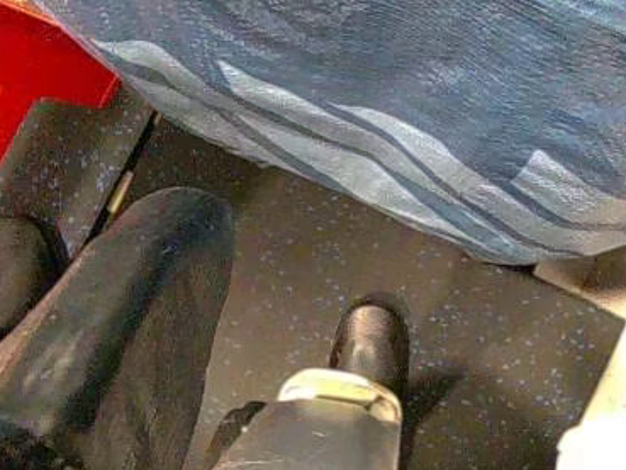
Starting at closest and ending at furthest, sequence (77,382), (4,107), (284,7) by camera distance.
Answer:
(77,382)
(284,7)
(4,107)

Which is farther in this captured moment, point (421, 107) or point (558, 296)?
point (558, 296)

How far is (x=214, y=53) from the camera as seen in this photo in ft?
0.854

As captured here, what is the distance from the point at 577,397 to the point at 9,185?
22.58 inches

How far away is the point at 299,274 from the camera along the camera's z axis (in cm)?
65.3

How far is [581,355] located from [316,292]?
25.0cm

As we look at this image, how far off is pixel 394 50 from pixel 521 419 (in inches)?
20.55

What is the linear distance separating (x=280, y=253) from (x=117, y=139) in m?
0.189

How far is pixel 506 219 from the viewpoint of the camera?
30.4 cm

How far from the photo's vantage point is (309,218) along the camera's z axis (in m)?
0.646

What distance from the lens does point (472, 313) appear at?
634 mm

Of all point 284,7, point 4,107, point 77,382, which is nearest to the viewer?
point 77,382

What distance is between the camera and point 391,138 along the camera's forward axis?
0.897 ft

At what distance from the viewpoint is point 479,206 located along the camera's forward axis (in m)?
0.304

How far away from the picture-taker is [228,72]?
27.5 cm

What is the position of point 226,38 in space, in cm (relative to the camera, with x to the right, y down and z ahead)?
(-3.0, -7.0, 24.1)

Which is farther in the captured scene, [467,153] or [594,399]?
[594,399]

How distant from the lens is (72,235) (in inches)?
26.75

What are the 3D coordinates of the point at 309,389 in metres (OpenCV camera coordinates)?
(-0.001, 0.071, 0.326)

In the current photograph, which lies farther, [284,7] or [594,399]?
[594,399]

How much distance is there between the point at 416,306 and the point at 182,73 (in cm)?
39.2

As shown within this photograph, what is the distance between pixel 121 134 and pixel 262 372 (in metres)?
0.261

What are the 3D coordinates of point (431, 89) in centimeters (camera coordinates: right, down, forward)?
(3.7, -4.6, 21.0)
